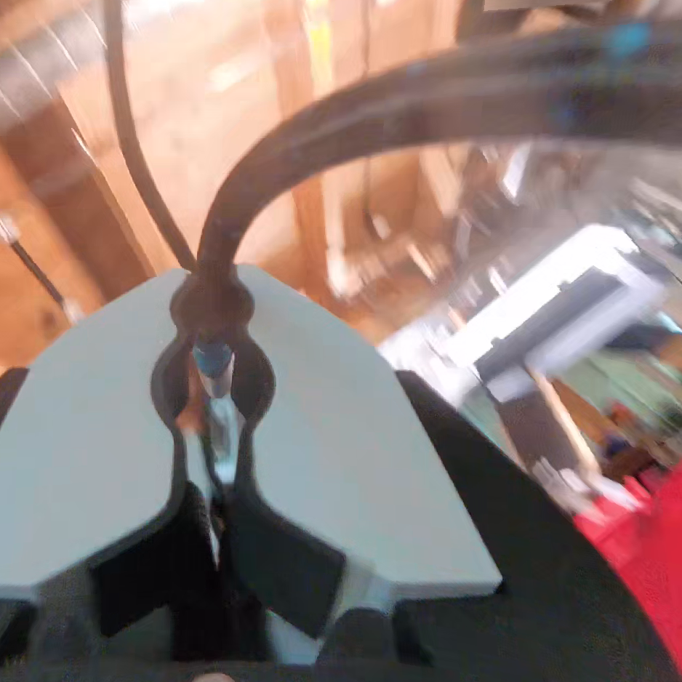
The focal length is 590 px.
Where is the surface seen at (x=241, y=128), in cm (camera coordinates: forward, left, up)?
(349.0, 64.7, 132.0)

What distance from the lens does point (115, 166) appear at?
2.577 m

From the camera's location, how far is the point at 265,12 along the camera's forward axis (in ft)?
9.918

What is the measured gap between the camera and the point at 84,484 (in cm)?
7.1

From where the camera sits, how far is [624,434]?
4.810 meters

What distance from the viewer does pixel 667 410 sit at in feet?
18.538

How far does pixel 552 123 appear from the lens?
0.201 ft

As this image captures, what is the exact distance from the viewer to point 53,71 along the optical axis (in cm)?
166.2

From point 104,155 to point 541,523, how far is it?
2.804m

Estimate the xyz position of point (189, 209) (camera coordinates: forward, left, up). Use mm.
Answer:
(3657, 1024, 871)

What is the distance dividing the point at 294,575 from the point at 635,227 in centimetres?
92.9

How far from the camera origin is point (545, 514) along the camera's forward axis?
81 mm

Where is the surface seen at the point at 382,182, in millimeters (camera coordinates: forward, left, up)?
(5065, -272, 1358)

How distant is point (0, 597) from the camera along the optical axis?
5.7 cm
